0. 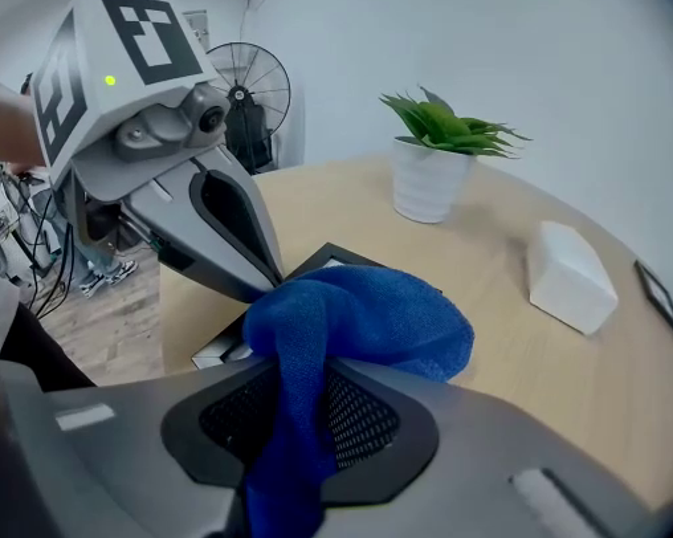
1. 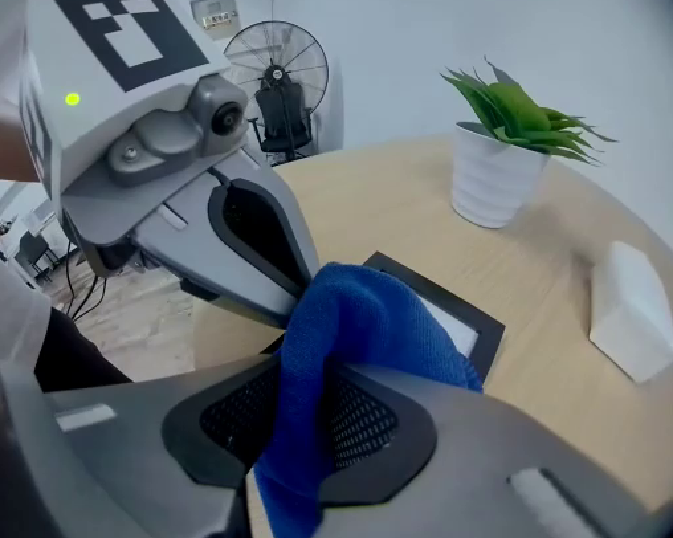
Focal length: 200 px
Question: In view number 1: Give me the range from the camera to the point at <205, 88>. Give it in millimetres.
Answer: 51mm or so.

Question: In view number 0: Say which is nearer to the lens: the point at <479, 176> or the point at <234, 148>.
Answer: I'd say the point at <479, 176>.

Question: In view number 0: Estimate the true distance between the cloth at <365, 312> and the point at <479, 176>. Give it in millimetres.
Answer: About 622mm, straight-line.

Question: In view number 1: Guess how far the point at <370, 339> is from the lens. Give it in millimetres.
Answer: The camera is 102mm from the point at <370, 339>.

